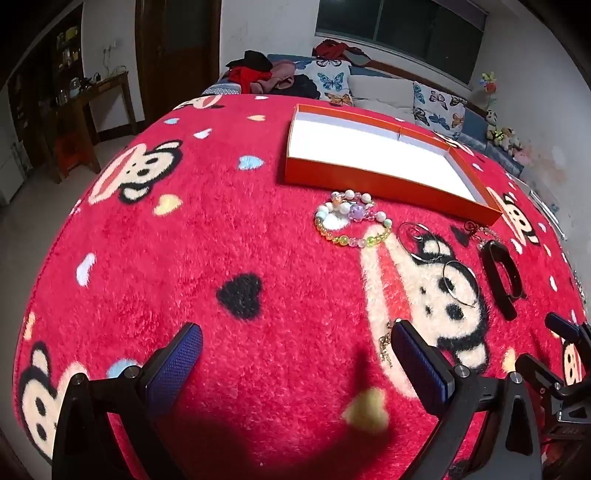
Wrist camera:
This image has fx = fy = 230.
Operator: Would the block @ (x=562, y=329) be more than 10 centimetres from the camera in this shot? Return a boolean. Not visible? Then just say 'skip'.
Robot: skip
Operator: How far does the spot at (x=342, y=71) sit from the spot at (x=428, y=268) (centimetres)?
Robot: 179.9 centimetres
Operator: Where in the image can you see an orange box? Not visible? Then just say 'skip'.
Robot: (x=369, y=183)
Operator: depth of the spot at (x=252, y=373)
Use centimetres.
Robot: 11.7 centimetres
